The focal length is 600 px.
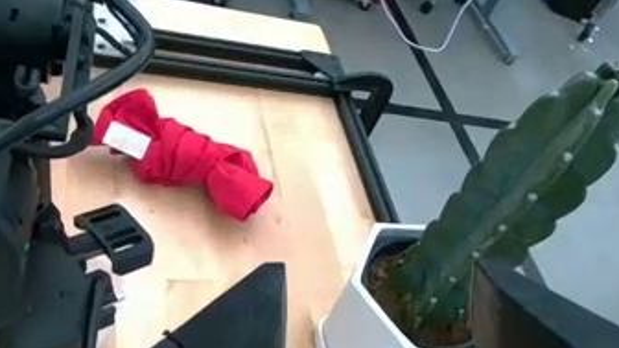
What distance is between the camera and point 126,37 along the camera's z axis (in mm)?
745

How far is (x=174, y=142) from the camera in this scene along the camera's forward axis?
624 mm

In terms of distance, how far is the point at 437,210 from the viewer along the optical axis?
2098mm

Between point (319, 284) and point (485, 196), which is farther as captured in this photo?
point (319, 284)

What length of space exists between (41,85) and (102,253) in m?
0.141

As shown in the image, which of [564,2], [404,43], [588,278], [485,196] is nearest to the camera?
[485,196]

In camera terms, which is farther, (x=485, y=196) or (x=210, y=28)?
(x=210, y=28)

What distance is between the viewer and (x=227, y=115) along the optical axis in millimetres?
762

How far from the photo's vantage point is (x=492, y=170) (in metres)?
0.397

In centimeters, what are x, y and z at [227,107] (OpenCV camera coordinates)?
(-10.5, -8.5, 77.1)

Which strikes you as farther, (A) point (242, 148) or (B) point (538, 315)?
(A) point (242, 148)

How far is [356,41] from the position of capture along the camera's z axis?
8.958ft

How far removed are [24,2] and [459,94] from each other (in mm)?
2602

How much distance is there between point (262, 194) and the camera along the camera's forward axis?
0.615 meters

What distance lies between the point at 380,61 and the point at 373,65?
0.063 meters

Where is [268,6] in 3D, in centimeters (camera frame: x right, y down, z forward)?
(-18.1, -73.5, 262.7)

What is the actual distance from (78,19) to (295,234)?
0.424 meters

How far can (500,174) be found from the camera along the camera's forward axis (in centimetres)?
39.2

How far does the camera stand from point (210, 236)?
2.044 feet

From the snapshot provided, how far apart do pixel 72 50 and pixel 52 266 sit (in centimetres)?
12.0

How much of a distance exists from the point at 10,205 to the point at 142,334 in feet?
1.005

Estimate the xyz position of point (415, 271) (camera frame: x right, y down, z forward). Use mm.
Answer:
(84, 77, 467)

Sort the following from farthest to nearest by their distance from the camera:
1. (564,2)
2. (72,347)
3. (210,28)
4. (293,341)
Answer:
(564,2), (210,28), (293,341), (72,347)
